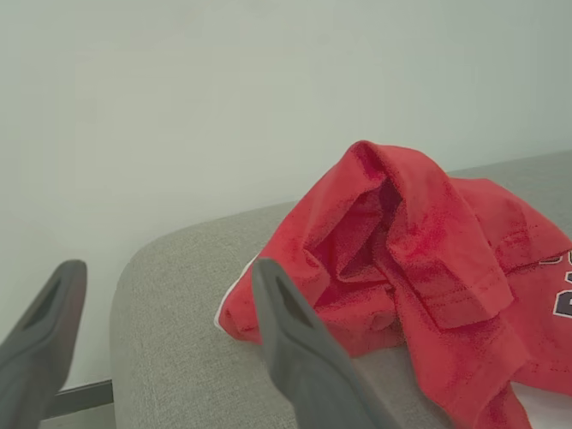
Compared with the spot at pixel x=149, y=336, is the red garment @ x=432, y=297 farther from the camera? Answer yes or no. no
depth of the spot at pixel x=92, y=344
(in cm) 57.9 cm
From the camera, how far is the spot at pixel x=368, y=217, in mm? 251 mm
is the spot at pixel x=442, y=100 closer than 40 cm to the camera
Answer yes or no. no
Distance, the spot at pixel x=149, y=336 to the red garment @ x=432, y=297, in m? 0.212 m
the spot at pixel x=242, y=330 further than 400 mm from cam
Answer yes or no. no
